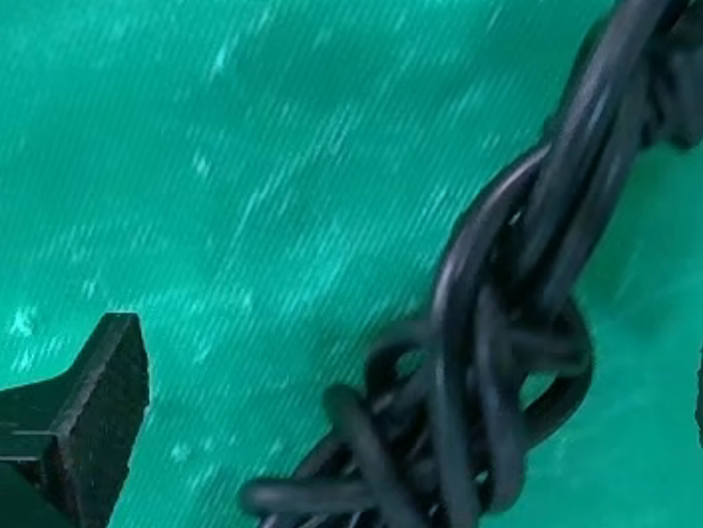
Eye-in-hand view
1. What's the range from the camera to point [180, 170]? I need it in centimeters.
Point [180, 170] sits about 16.6 centimeters away.
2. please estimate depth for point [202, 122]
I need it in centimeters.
It's roughly 16.3 centimeters from the lens.
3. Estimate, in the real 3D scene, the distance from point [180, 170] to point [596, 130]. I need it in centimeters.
Best guess: 7.8 centimeters.
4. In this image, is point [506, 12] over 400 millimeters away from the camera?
nope
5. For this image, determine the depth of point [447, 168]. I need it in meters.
About 0.166 meters from the camera.
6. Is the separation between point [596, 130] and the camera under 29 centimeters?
yep
